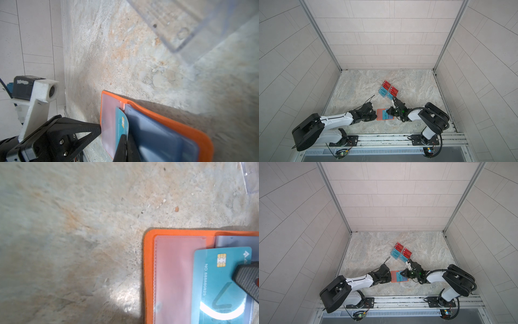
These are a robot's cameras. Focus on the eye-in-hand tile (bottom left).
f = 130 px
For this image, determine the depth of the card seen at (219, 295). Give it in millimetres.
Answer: 105 mm
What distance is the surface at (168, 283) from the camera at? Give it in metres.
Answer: 0.092 m
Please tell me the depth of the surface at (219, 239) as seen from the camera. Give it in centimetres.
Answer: 10.7 cm
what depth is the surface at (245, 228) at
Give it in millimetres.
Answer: 140 mm
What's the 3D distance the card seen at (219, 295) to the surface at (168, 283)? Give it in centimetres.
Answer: 5.7 cm
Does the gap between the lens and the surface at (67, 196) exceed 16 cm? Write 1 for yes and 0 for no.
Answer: 0
